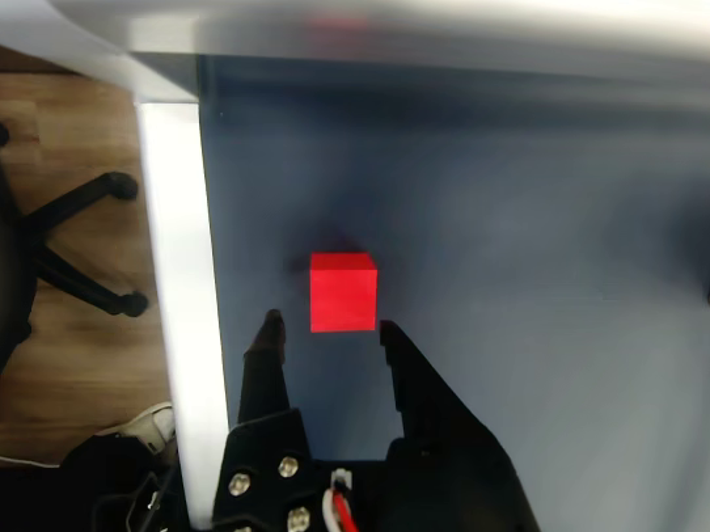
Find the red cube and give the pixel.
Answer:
[343,291]

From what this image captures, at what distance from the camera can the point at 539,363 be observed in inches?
7.42

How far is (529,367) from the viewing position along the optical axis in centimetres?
18.8

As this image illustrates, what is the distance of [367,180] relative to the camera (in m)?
0.154

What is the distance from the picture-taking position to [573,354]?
0.189 meters
